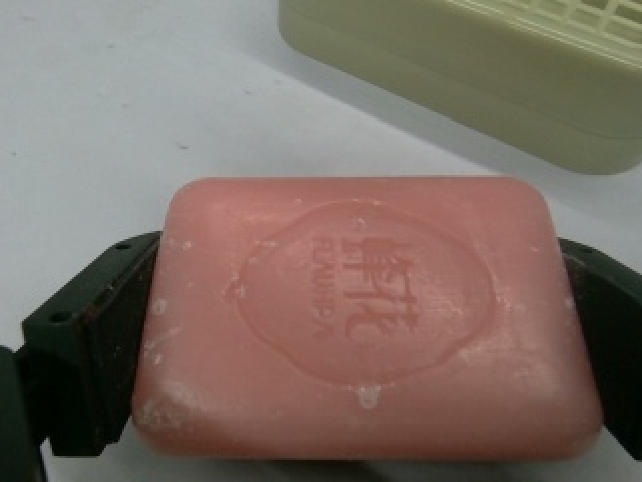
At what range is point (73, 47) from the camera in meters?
0.144

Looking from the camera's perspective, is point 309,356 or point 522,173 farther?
point 522,173

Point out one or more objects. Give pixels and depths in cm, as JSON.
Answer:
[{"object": "pale green soap dish", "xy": [526, 81], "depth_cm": 10.9}]

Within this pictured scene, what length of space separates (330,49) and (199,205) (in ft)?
0.260

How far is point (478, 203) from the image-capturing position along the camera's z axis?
8.1cm

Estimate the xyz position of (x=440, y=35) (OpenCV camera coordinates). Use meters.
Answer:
(0.030, -0.053, 0.112)

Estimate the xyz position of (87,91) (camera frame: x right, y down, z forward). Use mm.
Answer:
(-74, -47, 135)

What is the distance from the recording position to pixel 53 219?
0.114 meters

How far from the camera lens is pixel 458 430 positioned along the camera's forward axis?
0.064 m

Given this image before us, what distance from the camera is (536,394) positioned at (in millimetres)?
65

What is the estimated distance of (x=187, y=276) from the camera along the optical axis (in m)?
0.075

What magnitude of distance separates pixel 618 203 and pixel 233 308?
4.18 inches

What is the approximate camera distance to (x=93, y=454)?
2.57 inches

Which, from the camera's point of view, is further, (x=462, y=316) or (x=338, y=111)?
(x=338, y=111)

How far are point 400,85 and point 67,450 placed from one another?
0.391 feet

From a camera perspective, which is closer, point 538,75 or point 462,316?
point 462,316

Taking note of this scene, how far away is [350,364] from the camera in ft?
0.220

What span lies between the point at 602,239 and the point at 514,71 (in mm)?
48
